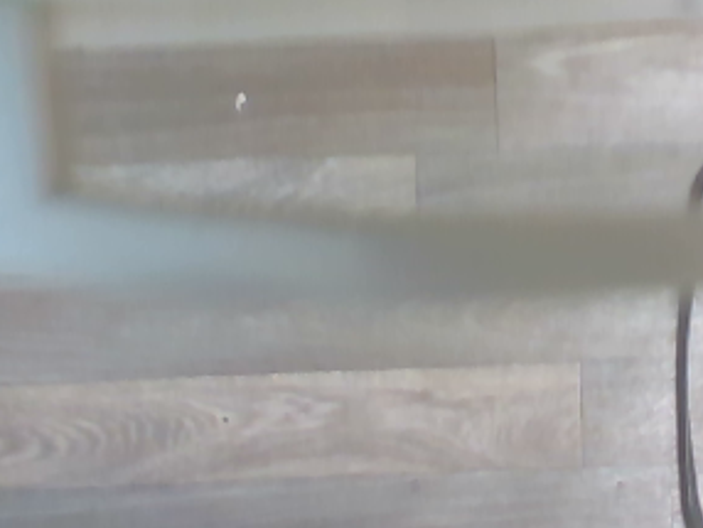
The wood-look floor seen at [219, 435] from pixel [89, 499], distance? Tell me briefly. About 0.088 meters.
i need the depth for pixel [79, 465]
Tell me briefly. Close to 0.915 meters.
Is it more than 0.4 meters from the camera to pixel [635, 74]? Yes
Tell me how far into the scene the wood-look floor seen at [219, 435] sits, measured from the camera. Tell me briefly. Close to 0.911 meters.
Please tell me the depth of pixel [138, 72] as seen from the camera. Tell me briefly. 0.891 meters from the camera.
